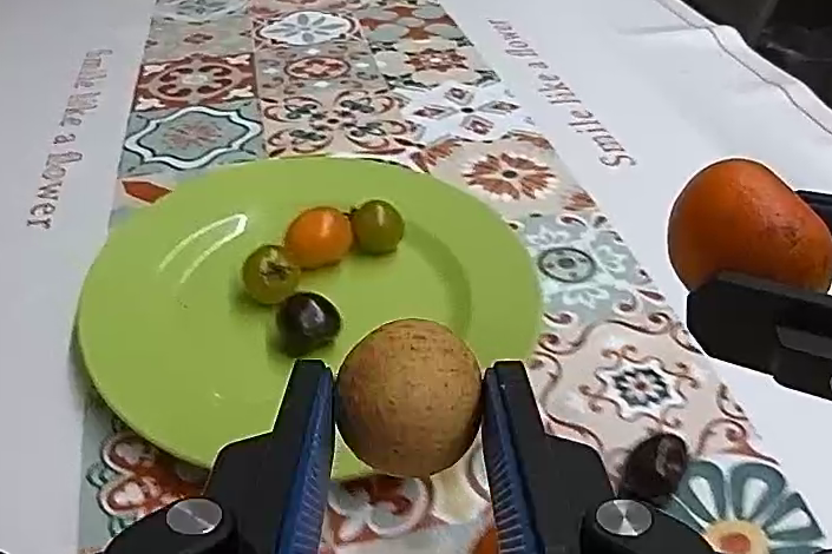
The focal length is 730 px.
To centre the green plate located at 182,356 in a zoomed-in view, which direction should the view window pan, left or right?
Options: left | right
left
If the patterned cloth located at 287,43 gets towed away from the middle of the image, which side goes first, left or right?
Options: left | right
left
